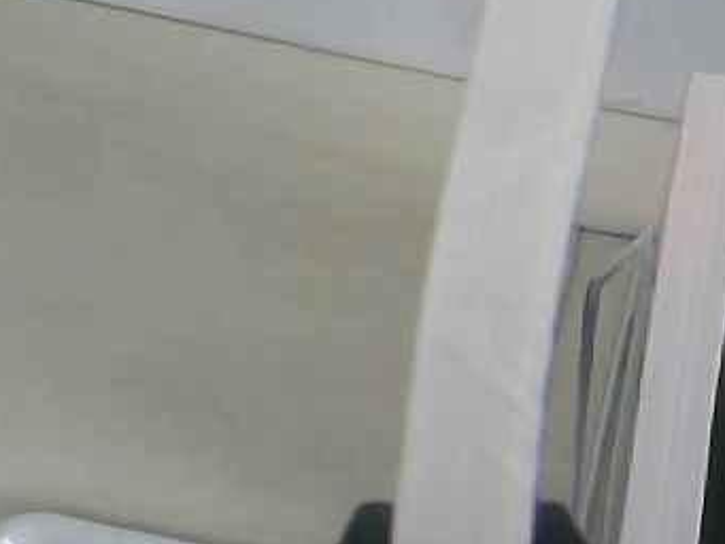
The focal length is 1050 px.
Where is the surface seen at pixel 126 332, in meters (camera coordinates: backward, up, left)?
(-0.505, -0.029, 0.110)

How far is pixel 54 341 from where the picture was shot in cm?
51.1

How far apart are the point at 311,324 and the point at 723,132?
0.26 meters

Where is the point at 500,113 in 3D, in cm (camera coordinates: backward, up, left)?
(-9.2, 1.4, -1.2)

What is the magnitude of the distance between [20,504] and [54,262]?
116mm

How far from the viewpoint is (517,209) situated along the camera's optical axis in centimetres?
9.0

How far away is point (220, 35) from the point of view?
0.55 m

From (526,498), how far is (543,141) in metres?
0.03

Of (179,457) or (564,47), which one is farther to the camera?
(179,457)

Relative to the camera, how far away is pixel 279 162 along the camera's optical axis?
0.52 m

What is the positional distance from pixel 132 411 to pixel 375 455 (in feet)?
0.38

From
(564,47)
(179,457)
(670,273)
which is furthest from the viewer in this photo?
(179,457)

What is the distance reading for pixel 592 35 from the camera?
9.2 cm

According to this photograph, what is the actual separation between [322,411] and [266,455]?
3.1 cm

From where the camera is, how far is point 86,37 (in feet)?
1.86

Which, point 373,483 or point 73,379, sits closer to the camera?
point 373,483

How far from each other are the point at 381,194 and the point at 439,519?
0.42m

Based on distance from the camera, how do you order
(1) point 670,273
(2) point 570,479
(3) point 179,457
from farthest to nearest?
(3) point 179,457 > (2) point 570,479 > (1) point 670,273

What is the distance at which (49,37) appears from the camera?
573 mm

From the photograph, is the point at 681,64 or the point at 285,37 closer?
the point at 681,64

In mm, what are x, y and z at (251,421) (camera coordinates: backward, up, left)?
(-477, -68, 49)

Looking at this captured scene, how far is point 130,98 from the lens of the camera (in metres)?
0.55

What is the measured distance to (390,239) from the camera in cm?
49.6
